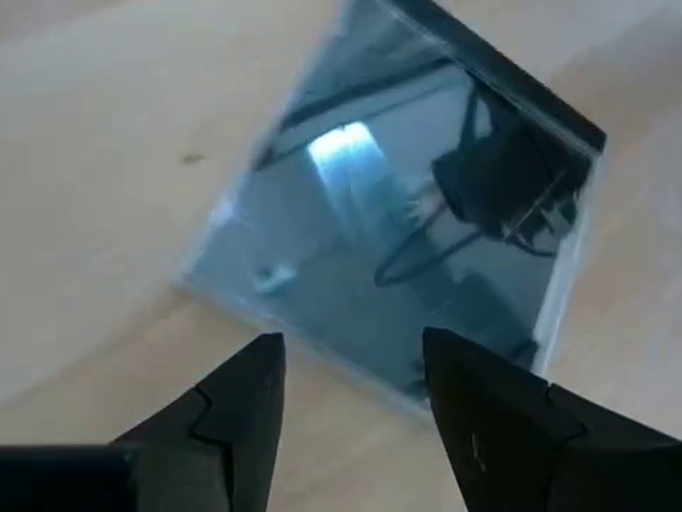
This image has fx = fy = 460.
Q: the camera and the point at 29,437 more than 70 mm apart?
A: yes
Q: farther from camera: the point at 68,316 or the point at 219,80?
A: The point at 219,80 is more distant.
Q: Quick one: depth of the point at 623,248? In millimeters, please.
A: It's about 205 mm away.
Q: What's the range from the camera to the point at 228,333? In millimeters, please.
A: It's roughly 135 mm from the lens.
